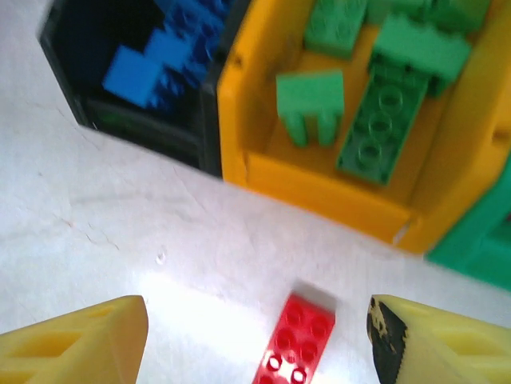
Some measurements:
Question: Suppose a camera move to centre the black bin at x=144, y=132 is too large. Which side of centre will the black bin at x=144, y=132 end up on, left or right?
Answer: right

Question: To drop the black bin at x=144, y=132 out of the shot soonest, which way should the camera pan, left or right?
Answer: right

Question: Is a right pan the correct fix for the blue legos at x=160, y=56 being off-centre?
Answer: no

Question: Suppose the blue legos at x=160, y=56 was accidentally set down in the green legos at x=375, y=120's spot. To return it, should it go right or left in this view?
Answer: left

